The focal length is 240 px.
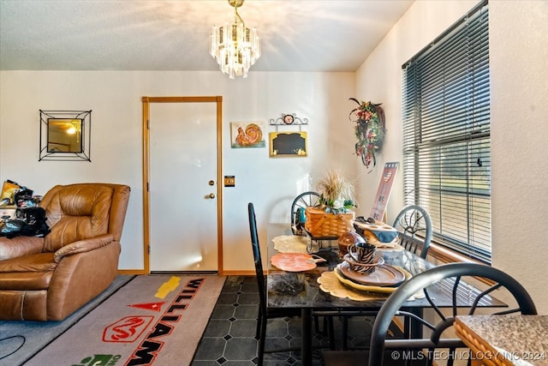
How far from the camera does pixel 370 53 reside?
2.54 m

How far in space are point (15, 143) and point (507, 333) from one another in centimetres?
440

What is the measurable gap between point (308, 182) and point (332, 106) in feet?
3.23

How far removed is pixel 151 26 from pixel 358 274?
2427 mm

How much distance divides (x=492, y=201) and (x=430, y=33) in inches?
47.0

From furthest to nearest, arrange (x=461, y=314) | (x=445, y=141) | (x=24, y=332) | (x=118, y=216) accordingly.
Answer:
(x=118, y=216)
(x=24, y=332)
(x=445, y=141)
(x=461, y=314)

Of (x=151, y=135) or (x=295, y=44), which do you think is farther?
(x=151, y=135)

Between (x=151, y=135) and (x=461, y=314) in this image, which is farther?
(x=151, y=135)

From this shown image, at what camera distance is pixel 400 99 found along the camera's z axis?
6.62 feet

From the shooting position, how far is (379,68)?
7.78 feet

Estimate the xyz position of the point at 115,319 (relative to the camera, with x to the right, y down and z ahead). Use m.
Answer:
(-1.32, 1.13, 2.01)

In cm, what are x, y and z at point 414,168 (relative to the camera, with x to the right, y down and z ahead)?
(109, -11, 186)

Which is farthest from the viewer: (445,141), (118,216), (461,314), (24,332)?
(118,216)

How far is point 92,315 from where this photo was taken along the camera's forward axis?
2.05 metres

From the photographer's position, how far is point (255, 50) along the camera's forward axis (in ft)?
5.24

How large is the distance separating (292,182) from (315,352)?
1765 mm

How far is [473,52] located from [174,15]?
6.68ft

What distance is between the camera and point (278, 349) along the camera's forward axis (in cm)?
162

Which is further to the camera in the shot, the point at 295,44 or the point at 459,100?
the point at 295,44

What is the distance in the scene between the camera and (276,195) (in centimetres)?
297

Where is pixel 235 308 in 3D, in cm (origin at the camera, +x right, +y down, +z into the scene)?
(-36, 114, 220)

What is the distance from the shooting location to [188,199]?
2943 millimetres

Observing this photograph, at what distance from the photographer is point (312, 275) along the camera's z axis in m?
1.11
